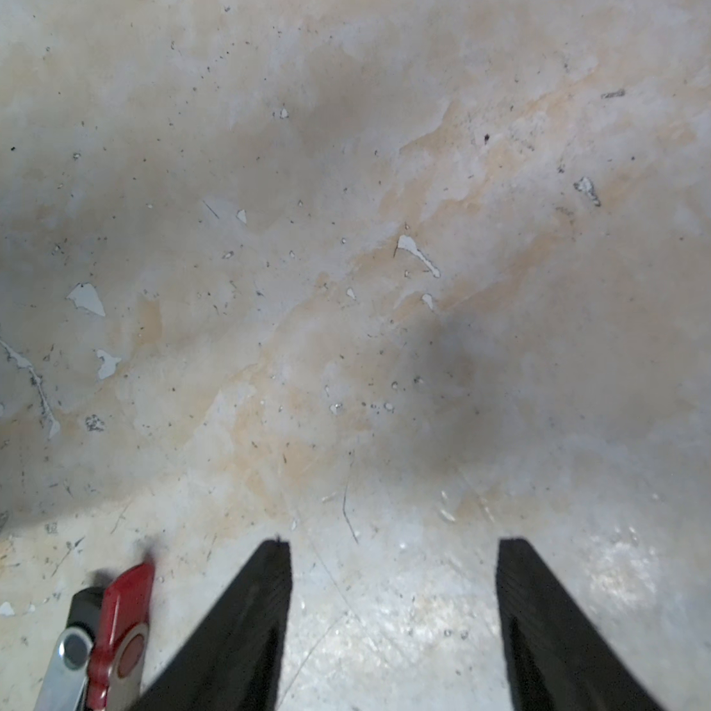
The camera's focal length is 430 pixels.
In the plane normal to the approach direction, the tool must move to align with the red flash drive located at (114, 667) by 9.1 cm to the left and 8.2 cm down.
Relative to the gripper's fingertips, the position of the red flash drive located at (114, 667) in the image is lower.
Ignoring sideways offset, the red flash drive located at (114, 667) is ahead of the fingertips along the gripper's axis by 2.2 cm.
